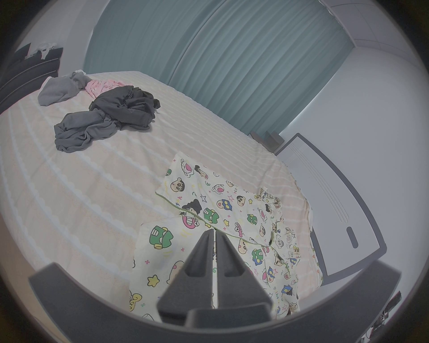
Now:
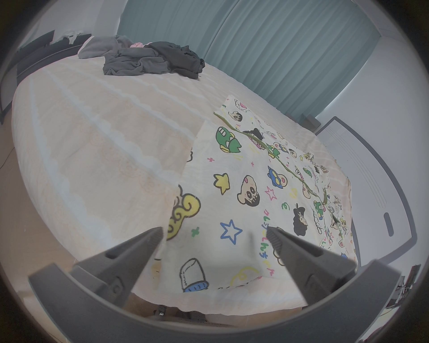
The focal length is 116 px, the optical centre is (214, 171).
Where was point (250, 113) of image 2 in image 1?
[194, 177]
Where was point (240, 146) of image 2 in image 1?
[172, 237]
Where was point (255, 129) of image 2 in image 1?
[195, 200]
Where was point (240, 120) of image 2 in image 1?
[182, 189]
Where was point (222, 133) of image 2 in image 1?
[155, 234]
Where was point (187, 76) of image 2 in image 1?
[137, 130]
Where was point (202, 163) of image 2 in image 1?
[141, 267]
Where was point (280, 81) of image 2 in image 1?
[245, 102]
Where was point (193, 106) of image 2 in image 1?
[136, 190]
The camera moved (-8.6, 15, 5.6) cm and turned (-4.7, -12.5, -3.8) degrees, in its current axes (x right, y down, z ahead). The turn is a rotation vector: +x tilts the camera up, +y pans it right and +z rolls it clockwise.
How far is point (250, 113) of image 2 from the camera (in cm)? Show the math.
Match in image 1: (194, 177)
Lens distortion: too large to triangulate
Estimated depth ≈ 29.3 cm
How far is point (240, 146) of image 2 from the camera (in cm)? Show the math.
Match in image 1: (172, 237)
Lens distortion: too large to triangulate
Estimated depth ≈ 17.6 cm
